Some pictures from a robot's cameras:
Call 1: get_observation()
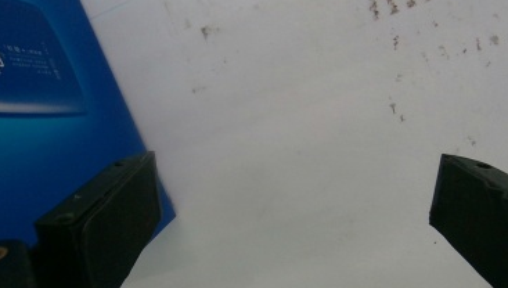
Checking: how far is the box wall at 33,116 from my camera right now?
15.2 cm.

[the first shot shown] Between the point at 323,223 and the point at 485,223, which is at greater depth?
The point at 323,223 is farther.

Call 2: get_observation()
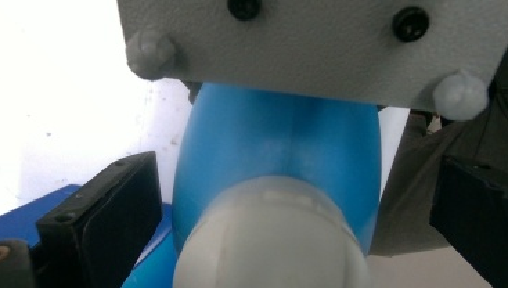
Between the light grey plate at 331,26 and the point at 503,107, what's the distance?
About 49.7 cm, straight-line.

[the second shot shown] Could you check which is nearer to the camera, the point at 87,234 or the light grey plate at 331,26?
Looks like the light grey plate at 331,26.

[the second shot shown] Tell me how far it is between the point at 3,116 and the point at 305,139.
43.0 cm

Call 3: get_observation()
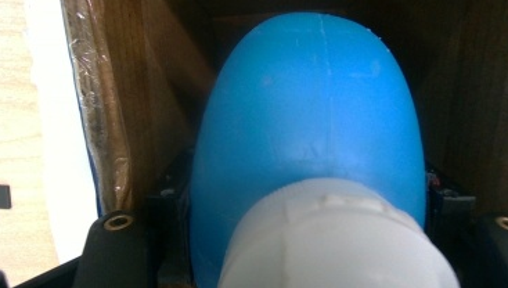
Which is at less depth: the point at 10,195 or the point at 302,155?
The nearer one is the point at 302,155.

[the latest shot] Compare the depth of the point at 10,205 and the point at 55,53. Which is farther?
That's the point at 10,205.

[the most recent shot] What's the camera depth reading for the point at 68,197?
The point at 68,197 sits about 25.4 cm away.

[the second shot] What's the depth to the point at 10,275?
6.4 cm from the camera.

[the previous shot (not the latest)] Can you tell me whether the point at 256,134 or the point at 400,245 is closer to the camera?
The point at 256,134.

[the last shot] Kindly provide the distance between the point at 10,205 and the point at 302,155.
The distance is about 30.6 cm.

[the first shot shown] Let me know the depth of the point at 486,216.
7.0 cm or so.

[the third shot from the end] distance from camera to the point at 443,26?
Close to 19.5 cm.

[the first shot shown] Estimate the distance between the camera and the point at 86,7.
22.6 cm.

